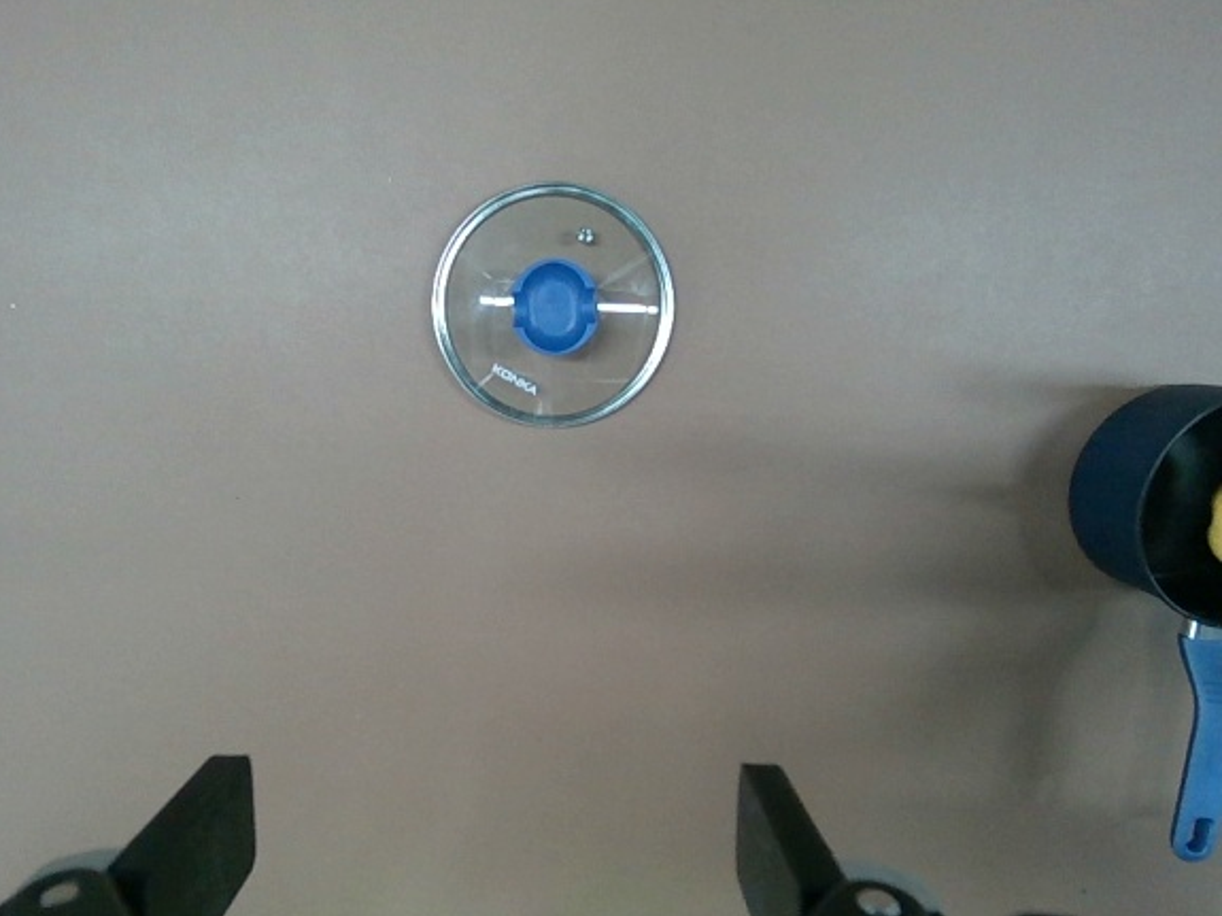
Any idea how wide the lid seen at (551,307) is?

0.172 metres

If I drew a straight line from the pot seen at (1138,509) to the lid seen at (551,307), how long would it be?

0.420 metres

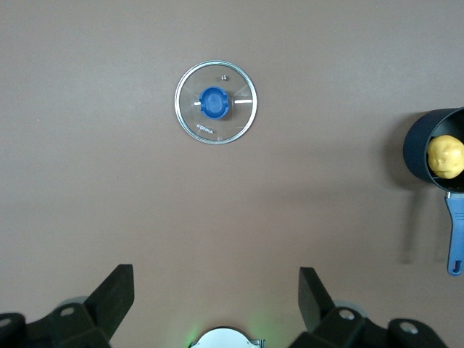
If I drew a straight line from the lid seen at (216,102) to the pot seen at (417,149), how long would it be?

0.411 metres

